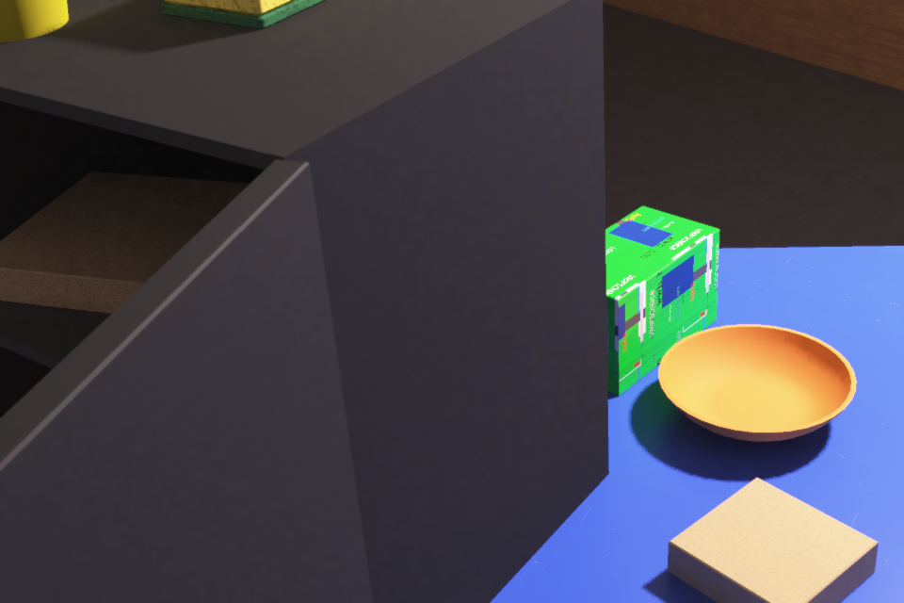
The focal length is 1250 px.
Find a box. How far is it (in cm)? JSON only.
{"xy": [771, 551], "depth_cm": 66.5}
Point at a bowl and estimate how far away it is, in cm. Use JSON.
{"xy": [756, 382], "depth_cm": 83.1}
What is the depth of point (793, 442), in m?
0.780
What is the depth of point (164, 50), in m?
0.574
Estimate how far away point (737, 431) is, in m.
0.751
